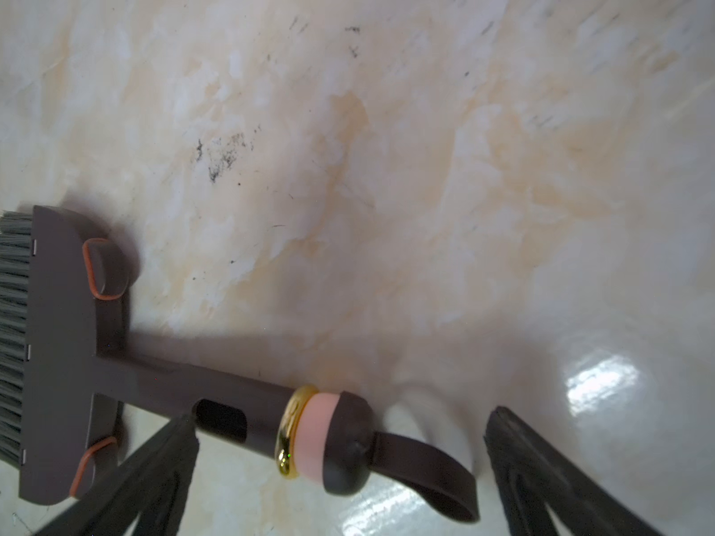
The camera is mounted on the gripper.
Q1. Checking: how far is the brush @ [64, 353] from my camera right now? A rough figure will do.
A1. 15cm

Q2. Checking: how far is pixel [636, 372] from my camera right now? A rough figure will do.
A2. 10cm

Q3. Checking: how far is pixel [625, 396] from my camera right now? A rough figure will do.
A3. 10cm

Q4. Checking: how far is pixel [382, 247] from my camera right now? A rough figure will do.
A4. 12cm

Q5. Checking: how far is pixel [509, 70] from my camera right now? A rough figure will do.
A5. 10cm

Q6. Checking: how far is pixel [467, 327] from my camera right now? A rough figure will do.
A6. 11cm

